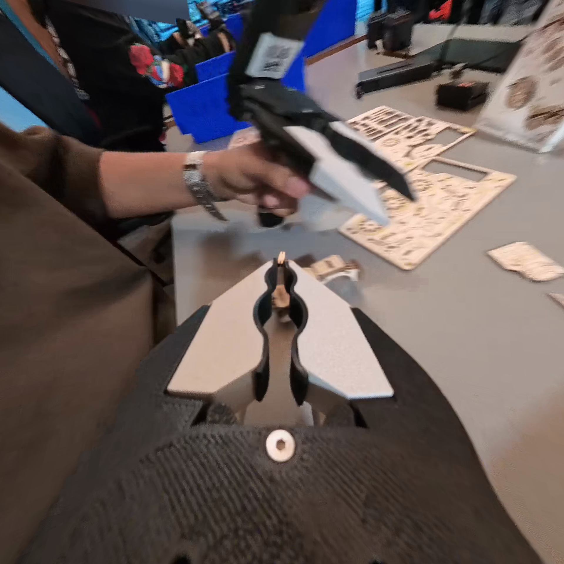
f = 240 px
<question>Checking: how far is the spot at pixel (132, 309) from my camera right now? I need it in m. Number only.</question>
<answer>0.250</answer>
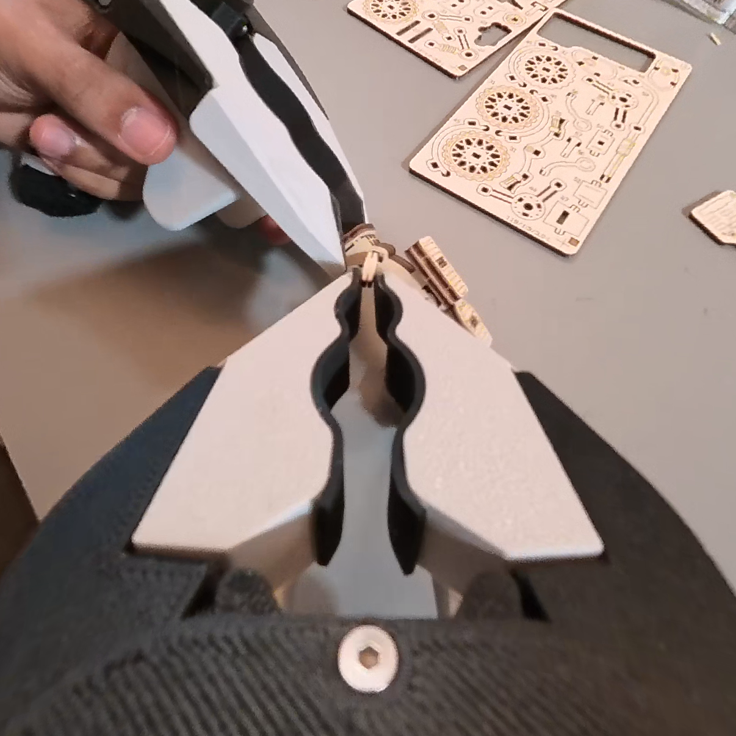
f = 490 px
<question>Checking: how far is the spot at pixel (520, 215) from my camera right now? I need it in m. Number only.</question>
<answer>0.225</answer>
